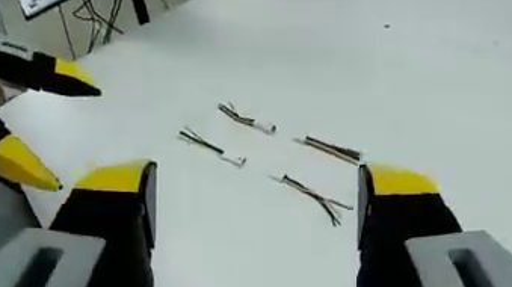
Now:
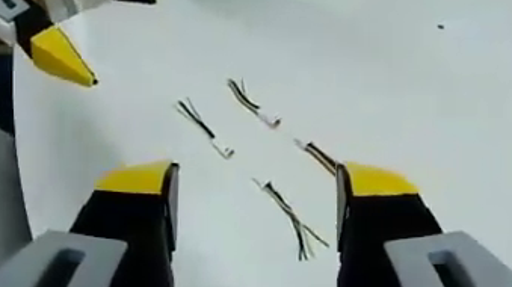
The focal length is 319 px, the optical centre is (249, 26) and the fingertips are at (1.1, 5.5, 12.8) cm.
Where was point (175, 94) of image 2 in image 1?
[175, 126]
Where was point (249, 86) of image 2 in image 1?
[238, 105]
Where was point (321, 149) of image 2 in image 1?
[318, 139]
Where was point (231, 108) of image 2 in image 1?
[229, 126]
